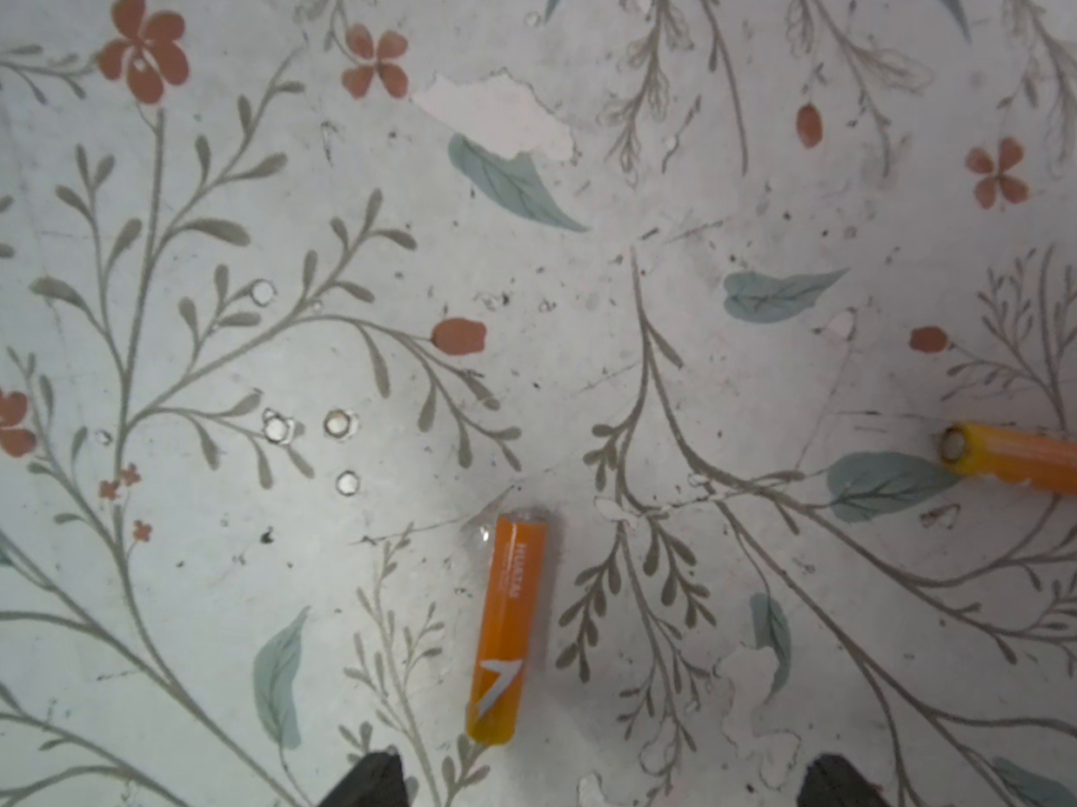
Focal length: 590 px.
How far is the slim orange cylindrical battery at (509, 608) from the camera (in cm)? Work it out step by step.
Real span ~ 4.3 cm
Edge pixels: (489, 745), (522, 522)
Span in the image = sqrt((522 - 489)**2 + (745 - 522)**2) = 225 px
Distance from the camera = focal length * real span / span in the image = 590 * 4.3 / 225 = 11.3 cm
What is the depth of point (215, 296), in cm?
12.0
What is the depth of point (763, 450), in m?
0.126
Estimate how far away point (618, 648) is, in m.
0.127
